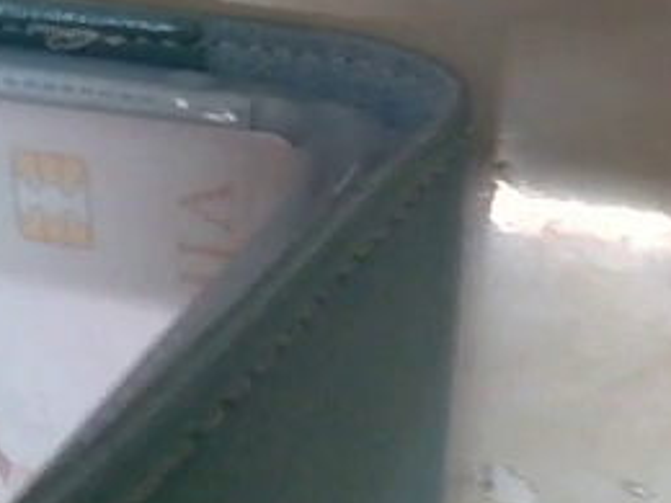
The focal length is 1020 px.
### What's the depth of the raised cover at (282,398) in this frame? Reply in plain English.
Its depth is about 3.1 in.

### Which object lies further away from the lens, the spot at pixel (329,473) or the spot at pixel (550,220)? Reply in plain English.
My answer is the spot at pixel (550,220).

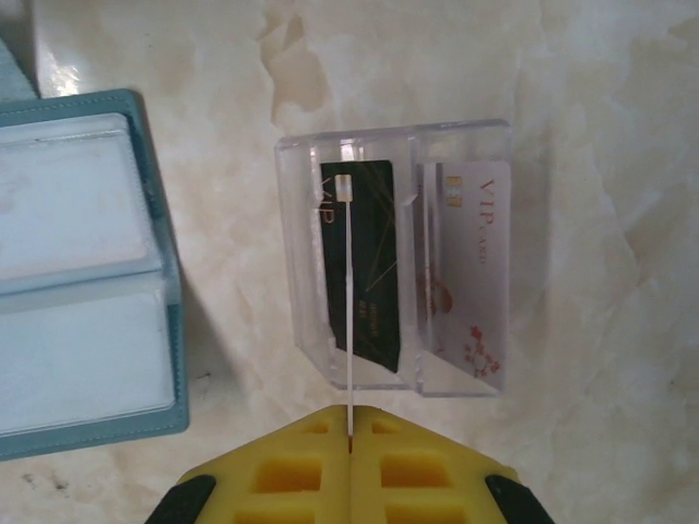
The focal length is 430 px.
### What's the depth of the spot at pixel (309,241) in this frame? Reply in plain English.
Its depth is about 8.1 in.

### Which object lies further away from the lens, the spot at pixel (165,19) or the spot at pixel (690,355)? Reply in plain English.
My answer is the spot at pixel (690,355).

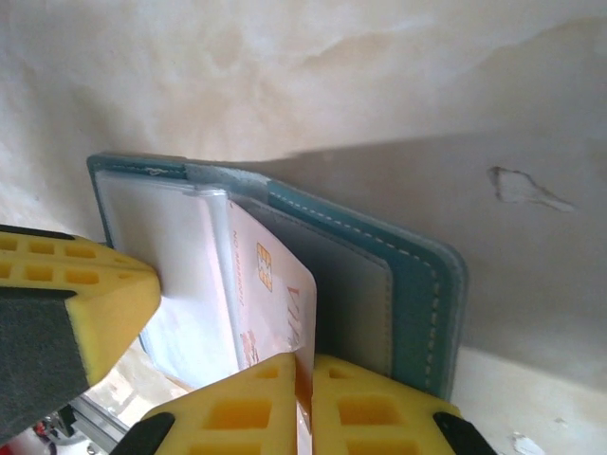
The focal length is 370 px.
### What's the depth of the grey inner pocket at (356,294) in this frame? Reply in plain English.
Its depth is about 3.8 in.

